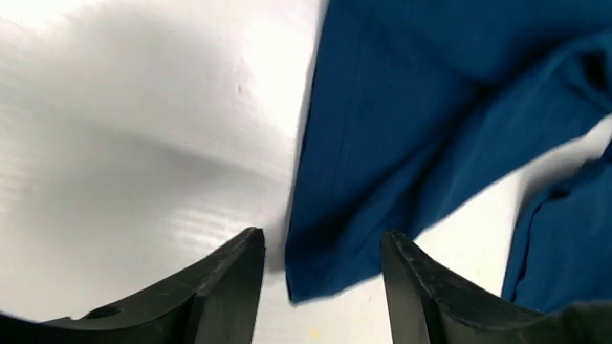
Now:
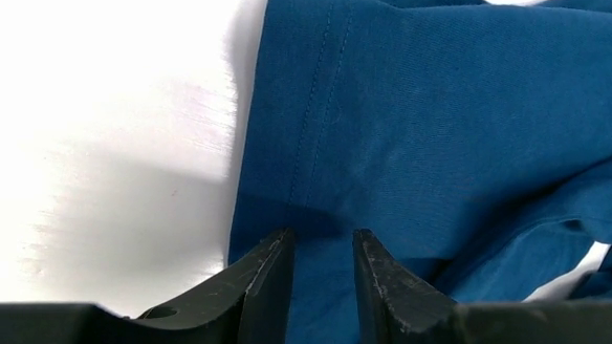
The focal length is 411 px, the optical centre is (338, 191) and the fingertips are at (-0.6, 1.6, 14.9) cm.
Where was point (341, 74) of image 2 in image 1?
out of view
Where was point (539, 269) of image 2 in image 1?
[559, 123]
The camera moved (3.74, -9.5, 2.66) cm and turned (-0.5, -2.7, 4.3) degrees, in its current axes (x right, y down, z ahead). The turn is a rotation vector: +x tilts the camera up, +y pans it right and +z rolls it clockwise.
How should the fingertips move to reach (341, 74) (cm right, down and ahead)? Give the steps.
In image 1: out of view, so can't triangulate
Depth ~ 13.4 cm
Right of the camera = (x - centre x) * depth / focal length = (341 - 338) * 13.4 / 411 = 0.1 cm
Down from the camera = (y - centre y) * depth / focal length = (74 - 191) * 13.4 / 411 = -3.8 cm
Offset = (right, down, depth) - fingertips = (0.1, -3.8, 13.4) - (-0.6, 1.6, 14.9) = (0.7, -5.4, -1.5) cm
Would the fingertips close on that exact spot? no
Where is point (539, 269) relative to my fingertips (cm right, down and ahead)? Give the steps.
In image 1: (559, 123)
Lens distortion: small
Without the rotation = (559, 123) rotated by (0.5, 2.7, -4.3) degrees = (579, 100)
Parallax in y = 100 - 269 = -169 px
Pixels from centre = 100 - 191 = -91 px
Depth = (focal length * move down - pixels from centre * move ahead) / parallax = (411 * (-9.5) - (-91) * 2.66) / (-169) = (-3904.5 - (-242.06)) / (-169) = -3662.44 / (-169) = 21.7 cm
Right of the camera = (x - centre x) * depth / focal length = (539 - 338) * 21.7 / 411 = 10.6 cm
Down from the camera = (y - centre y) * depth / focal length = (269 - 191) * 21.7 / 411 = 4.1 cm
Offset = (right, down, depth) - fingertips = (10.6, 4.1, 21.7) - (-0.6, 1.6, 14.9) = (11.2, 2.5, 6.8) cm
Would the fingertips close on that exact spot? no
